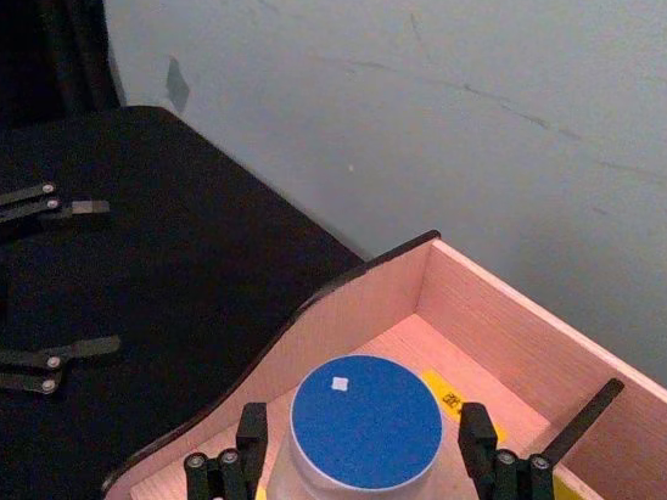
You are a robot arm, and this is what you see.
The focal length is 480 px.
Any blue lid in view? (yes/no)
Yes.
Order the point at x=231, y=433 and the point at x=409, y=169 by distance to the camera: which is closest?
The point at x=231, y=433.
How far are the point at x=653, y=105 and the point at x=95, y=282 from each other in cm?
Approx. 41.2 cm.
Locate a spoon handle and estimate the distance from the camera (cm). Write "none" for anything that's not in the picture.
none
